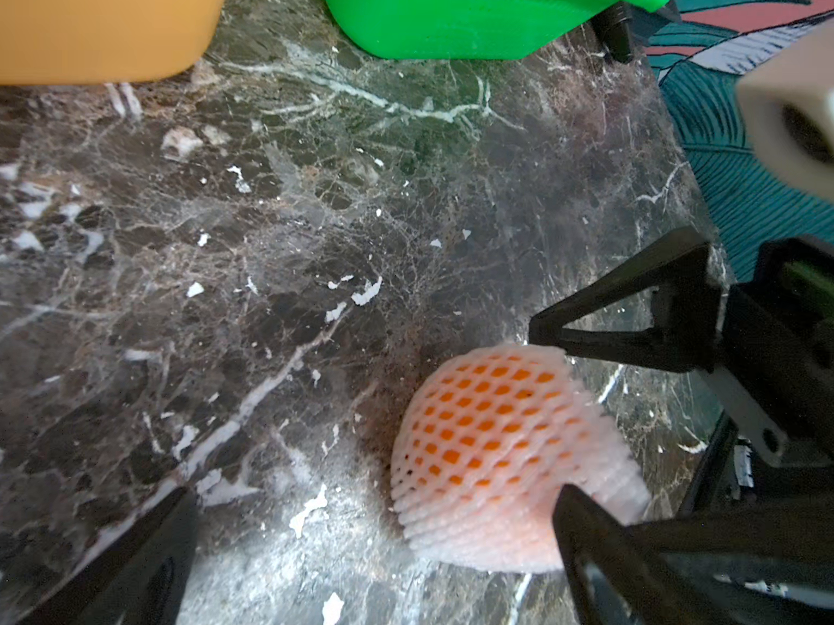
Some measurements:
1. Operator question: how far should I jog the arm left/right and up/down to center on the green basket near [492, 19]? [mm]
Right: 69 millimeters, then up: 126 millimeters
2. How far forward must the end effector still travel before its fingertips draw level with the green basket? [mm]
191 millimeters
